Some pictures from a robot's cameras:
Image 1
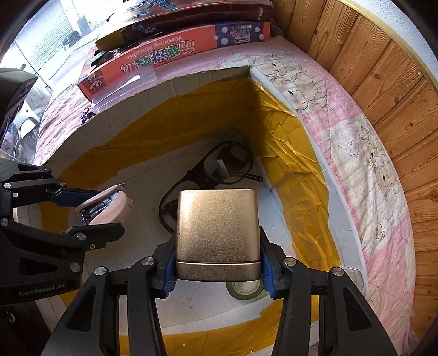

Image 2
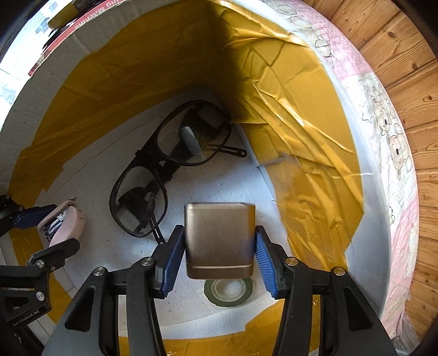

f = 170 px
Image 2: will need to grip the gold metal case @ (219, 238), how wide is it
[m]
Something like 0.05 m.
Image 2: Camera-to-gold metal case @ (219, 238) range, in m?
Depth: 0.10 m.
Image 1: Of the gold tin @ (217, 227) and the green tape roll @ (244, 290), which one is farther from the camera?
Looks like the green tape roll.
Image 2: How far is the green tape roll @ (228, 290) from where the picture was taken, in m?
It's roughly 0.14 m from the lens.
